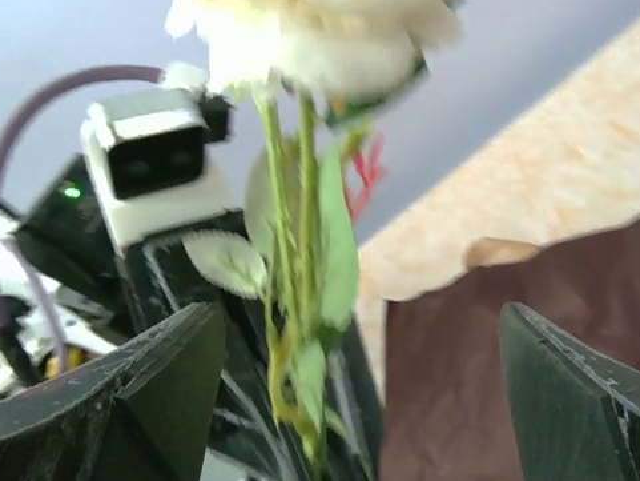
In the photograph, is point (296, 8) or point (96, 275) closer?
point (296, 8)

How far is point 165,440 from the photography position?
0.108 meters

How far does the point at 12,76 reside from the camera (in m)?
0.689

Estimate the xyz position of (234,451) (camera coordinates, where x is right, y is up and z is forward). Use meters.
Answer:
(-0.036, -0.090, 0.251)

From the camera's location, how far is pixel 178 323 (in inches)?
4.95

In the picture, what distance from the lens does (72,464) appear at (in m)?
0.077

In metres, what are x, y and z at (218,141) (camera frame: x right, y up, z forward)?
(-0.044, 0.043, 0.258)

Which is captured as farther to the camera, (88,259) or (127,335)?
(127,335)

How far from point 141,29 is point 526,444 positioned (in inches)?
26.60

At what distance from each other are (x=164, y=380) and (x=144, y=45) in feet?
2.162

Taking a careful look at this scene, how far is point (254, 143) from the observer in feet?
2.537

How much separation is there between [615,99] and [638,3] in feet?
0.678

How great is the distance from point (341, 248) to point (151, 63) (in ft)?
1.980

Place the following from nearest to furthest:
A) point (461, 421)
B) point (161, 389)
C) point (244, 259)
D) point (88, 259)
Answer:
point (161, 389), point (244, 259), point (88, 259), point (461, 421)

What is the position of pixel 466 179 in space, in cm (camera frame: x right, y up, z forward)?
(19.1, 8.0, 73.6)

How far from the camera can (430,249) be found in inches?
27.49

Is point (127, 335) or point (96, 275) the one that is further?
point (127, 335)

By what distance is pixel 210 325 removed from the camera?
13.7 cm

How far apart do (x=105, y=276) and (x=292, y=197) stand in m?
0.192

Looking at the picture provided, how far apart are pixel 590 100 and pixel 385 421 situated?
441mm

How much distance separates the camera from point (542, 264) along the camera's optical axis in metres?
0.551

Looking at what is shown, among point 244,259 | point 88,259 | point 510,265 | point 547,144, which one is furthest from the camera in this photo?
point 547,144

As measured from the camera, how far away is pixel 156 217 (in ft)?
0.847
